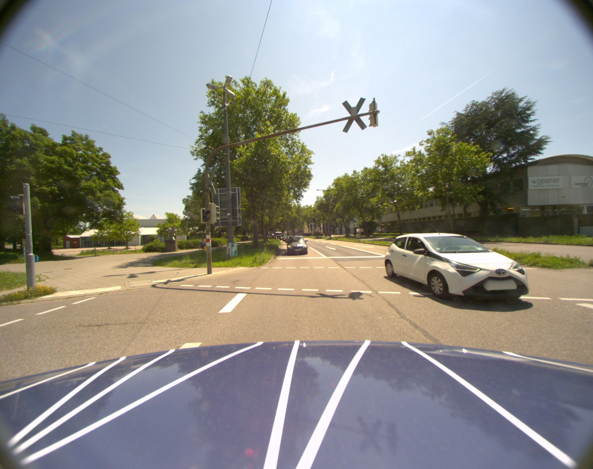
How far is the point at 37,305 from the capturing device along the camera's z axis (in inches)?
222

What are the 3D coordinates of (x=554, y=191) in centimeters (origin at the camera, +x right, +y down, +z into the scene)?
(3082, -539, 2494)

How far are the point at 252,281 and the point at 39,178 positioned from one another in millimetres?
25423

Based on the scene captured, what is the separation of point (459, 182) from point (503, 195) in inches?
275

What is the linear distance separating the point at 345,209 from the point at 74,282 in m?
42.0

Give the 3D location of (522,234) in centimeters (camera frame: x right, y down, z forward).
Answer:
(2836, -31, 2627)

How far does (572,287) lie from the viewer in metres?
5.70

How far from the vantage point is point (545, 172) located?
2496cm

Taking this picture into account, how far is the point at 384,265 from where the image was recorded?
718 centimetres

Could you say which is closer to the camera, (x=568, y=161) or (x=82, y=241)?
(x=568, y=161)

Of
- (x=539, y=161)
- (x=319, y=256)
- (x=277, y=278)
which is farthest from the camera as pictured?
(x=539, y=161)

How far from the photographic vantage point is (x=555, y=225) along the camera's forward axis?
23027 millimetres

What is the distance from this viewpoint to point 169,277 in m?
9.13

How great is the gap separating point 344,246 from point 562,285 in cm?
1855

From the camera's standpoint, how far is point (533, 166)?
82.2 ft

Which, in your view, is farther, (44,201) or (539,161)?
(539,161)

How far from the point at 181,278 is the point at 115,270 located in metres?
6.67

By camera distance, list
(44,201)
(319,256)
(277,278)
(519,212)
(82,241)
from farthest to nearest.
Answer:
(82,241)
(519,212)
(44,201)
(319,256)
(277,278)

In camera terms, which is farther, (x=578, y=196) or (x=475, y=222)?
(x=475, y=222)

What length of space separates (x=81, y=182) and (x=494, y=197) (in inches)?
1710

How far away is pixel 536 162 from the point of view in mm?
24222

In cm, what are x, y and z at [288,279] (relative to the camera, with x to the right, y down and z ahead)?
(-36, 163, 801)

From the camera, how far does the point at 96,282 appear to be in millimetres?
8534
